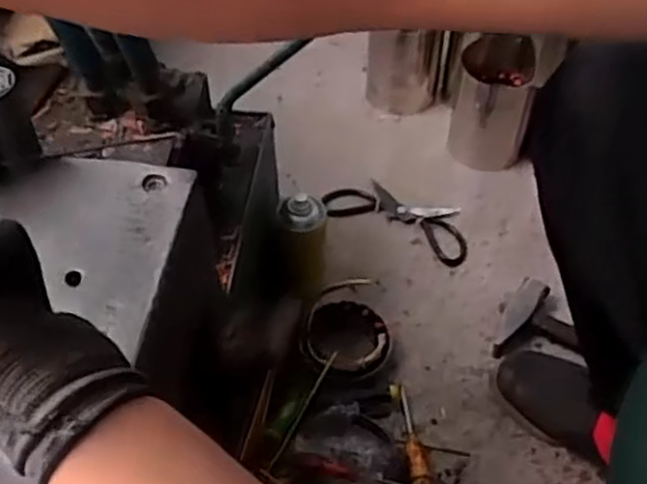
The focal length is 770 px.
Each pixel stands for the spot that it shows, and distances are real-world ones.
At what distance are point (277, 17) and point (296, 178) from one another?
90.1 cm

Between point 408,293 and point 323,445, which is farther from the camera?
point 408,293

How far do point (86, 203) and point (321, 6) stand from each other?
0.331m

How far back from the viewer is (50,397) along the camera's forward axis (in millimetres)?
306

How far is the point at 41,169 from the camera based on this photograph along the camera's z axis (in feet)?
1.972

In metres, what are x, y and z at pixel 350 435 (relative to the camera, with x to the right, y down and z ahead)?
(0.032, 0.228, 0.893)

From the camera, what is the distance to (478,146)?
1.231 m

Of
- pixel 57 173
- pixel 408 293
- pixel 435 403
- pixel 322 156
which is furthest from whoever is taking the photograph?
pixel 322 156

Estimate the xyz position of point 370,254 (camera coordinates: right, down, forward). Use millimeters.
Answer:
(67, 20, 1114)

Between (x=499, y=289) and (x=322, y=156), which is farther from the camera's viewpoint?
(x=322, y=156)

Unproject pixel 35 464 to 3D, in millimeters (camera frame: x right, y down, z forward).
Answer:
(-117, 91, 303)

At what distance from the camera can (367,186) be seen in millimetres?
1233

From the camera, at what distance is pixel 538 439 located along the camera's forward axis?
36.46 inches

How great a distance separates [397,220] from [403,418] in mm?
331

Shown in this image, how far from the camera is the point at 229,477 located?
1.055ft

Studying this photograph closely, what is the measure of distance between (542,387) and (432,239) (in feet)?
1.000

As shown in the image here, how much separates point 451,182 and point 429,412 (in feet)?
1.420

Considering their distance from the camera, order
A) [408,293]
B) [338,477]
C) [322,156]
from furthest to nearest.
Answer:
[322,156]
[408,293]
[338,477]

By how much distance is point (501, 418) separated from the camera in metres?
0.950

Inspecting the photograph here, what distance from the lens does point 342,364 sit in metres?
0.946

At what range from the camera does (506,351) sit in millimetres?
991

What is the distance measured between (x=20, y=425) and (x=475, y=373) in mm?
758

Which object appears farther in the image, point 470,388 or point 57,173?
point 470,388
